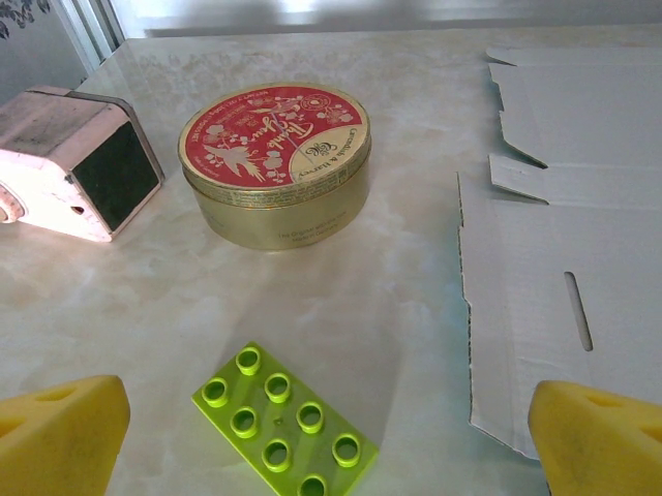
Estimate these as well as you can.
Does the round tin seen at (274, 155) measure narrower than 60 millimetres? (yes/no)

no

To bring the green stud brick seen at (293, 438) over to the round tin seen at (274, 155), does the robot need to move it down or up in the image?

up

